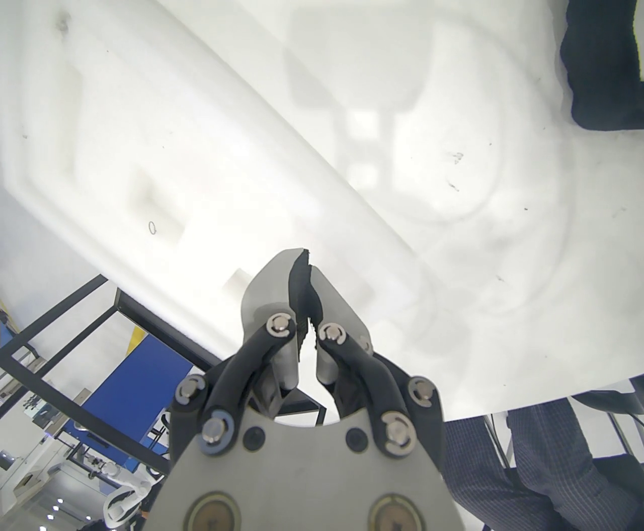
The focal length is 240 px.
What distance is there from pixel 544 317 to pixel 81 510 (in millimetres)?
6572

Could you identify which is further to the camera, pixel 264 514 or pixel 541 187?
pixel 541 187

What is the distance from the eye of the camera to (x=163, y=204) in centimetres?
17.0

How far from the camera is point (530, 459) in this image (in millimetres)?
588

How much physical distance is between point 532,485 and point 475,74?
1.014 metres

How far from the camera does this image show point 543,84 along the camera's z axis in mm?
98

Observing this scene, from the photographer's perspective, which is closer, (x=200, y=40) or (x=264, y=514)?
(x=264, y=514)

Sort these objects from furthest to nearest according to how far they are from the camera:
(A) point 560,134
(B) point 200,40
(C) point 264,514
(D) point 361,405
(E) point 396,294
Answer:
(E) point 396,294
(B) point 200,40
(A) point 560,134
(D) point 361,405
(C) point 264,514

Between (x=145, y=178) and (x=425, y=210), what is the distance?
7.35 inches

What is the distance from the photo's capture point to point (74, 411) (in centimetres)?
44.6

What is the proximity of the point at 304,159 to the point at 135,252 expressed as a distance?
165 millimetres

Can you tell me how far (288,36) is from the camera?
117 mm

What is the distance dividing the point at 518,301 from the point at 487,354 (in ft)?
0.201

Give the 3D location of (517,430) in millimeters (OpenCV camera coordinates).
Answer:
(611, 466, 646)

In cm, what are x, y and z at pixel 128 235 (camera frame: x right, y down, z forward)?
(-14.9, -2.8, 19.4)

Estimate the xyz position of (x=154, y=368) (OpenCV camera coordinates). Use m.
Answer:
(-1.129, 0.731, 1.731)

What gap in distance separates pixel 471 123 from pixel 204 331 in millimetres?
258

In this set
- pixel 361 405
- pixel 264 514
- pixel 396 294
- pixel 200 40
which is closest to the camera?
pixel 264 514

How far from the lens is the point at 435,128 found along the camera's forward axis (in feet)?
0.400

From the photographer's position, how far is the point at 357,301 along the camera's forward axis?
0.646 feet

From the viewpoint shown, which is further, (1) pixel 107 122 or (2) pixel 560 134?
(1) pixel 107 122

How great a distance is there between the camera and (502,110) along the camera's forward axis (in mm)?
108

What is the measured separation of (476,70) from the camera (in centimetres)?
10.3
